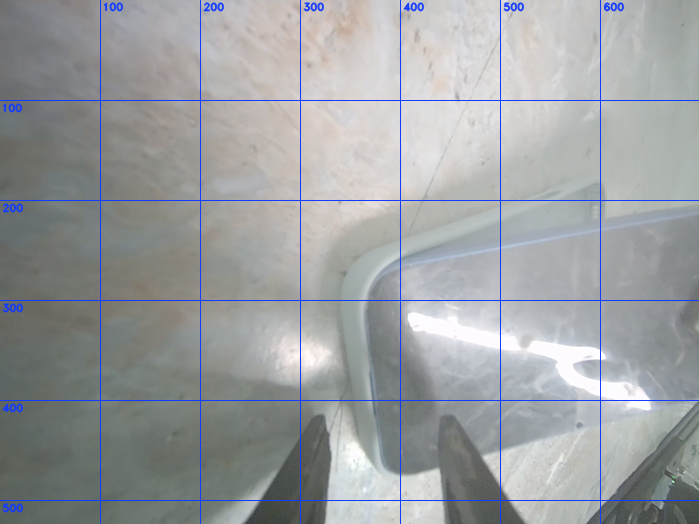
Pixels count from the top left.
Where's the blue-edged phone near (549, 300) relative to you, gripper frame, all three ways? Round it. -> right 6 cm, up 3 cm and forward 2 cm
